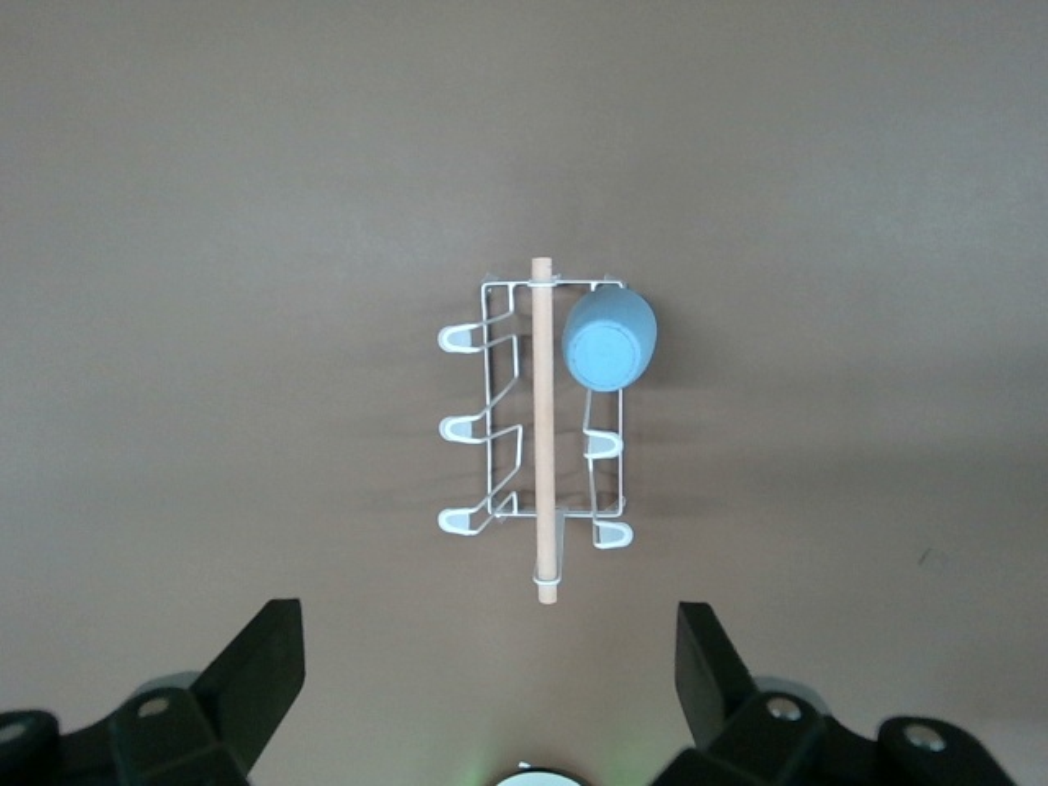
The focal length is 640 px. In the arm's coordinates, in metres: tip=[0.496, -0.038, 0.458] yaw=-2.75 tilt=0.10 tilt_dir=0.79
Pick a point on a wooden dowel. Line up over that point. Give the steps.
Wooden dowel: pixel (541, 439)
Going straight down, the gripper lands at: (551, 436)
Offset right in the image ≈ -0.007 m
Offset up in the image ≈ -0.001 m
Image right, in the arm's axes = (cos(yaw), sin(yaw)) = (cos(-2.75), sin(-2.75)) = (-0.924, -0.382)
Image up, in the arm's axes = (-sin(yaw), cos(yaw)) = (0.382, -0.924)
Move = offset right × image right + offset up × image up = -0.007 × (-0.924, -0.382) + (-0.001) × (0.382, -0.924) = (0.006, 0.004) m
New position = tip + move = (0.496, -0.038) + (0.006, 0.004) = (0.502, -0.034) m
Length of the move = √(0.006² + 0.004²) = 0.007 m
Lined up to begin with (within 0.02 m)? 0.007 < 0.02, so yes
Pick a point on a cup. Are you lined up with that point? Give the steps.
Cup: pixel (609, 339)
Going straight down, the gripper lands at: (551, 436)
Offset right in the image ≈ 0.041 m
Offset up in the image ≈ 0.068 m
Image right, in the arm's axes = (cos(yaw), sin(yaw)) = (cos(-2.75), sin(-2.75)) = (-0.924, -0.382)
Image up, in the arm's axes = (-sin(yaw), cos(yaw)) = (0.382, -0.924)
Move = offset right × image right + offset up × image up = 0.041 × (-0.924, -0.382) + 0.068 × (0.382, -0.924) = (-0.012, -0.078) m
New position = tip + move = (0.496, -0.038) + (-0.012, -0.078) = (0.484, -0.116) m
Length of the move = √((-0.012)² + (-0.078)²) = 0.079 m
Lined up (within 0.02 m)? 0.079 ≥ 0.02, so no
